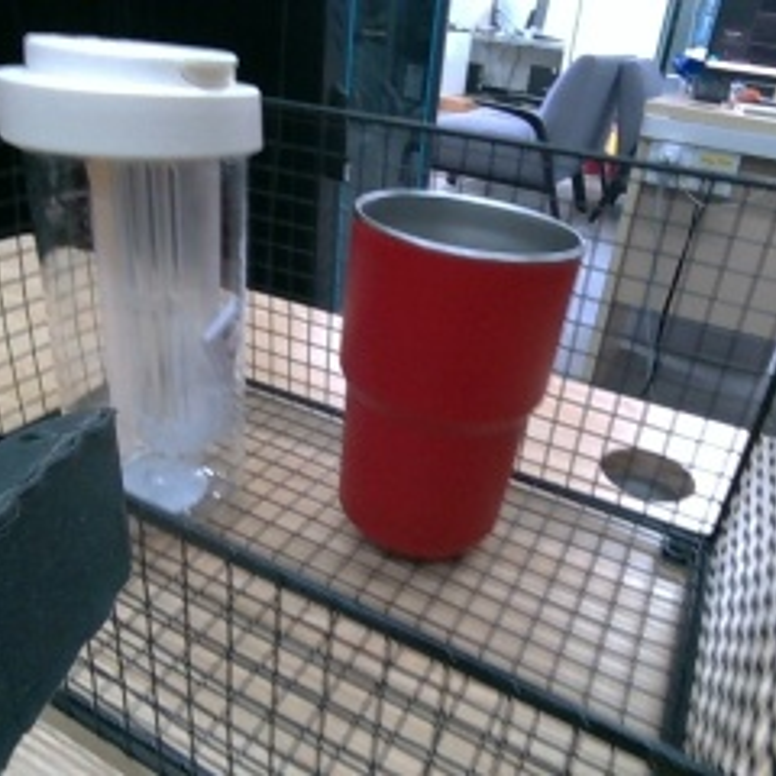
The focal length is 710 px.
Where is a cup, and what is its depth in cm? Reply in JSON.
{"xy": [454, 373], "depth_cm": 24.1}
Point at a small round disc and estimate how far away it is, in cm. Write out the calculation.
Pixel: (645, 473)
Edges: (603, 473), (690, 473)
Apparent size = 690 - 603 = 87 px
Actual size ≈ 5.0 cm
Depth = focal length · actual size / apparent size = 710 · 5.0 / 87 = 40.8 cm
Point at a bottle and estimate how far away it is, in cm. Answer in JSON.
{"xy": [143, 305], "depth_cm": 24.0}
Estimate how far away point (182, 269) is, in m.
0.239
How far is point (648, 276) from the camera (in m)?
1.516
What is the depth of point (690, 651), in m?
0.255
